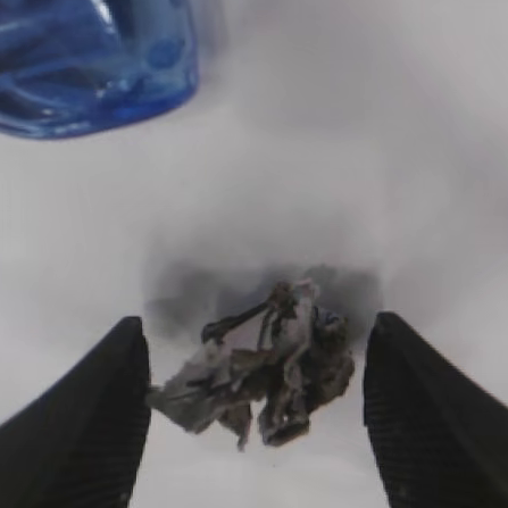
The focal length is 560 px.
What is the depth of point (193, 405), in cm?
10.7
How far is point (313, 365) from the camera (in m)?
0.111
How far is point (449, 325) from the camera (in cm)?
12.4
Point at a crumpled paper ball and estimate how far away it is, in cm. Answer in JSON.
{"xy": [257, 383], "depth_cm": 10.8}
